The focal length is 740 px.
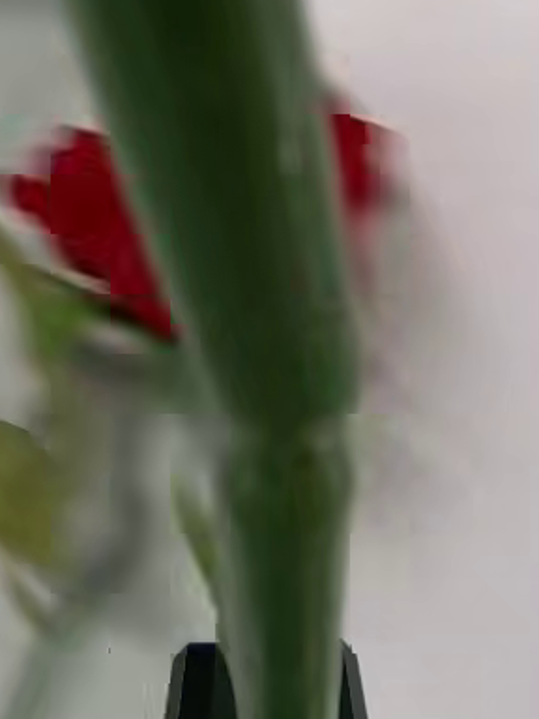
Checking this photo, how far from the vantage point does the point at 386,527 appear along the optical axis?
176 mm

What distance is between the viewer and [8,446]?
0.713 feet

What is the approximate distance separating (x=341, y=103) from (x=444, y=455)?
97 millimetres

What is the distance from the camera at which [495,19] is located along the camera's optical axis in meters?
0.185

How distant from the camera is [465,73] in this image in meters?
0.185

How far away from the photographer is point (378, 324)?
7.25 inches

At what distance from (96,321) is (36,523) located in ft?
0.195

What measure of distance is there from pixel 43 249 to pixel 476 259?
0.128m

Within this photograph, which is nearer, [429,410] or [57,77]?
[429,410]

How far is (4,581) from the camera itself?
0.211 m

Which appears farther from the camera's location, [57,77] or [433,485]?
[57,77]

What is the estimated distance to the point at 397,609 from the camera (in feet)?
0.567

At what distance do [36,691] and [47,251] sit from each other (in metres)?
0.123

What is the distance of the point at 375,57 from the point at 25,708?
20.0 cm

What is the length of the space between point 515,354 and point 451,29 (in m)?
0.088

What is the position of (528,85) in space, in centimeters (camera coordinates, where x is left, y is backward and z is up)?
(-6.5, -17.9, 6.8)

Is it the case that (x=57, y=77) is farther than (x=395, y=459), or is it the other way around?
(x=57, y=77)

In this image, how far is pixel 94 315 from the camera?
0.682 feet

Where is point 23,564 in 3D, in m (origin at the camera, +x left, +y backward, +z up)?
(0.069, -0.210, -0.057)

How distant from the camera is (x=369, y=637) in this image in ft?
0.571

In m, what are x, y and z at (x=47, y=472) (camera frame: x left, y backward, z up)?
(0.063, -0.211, -0.032)
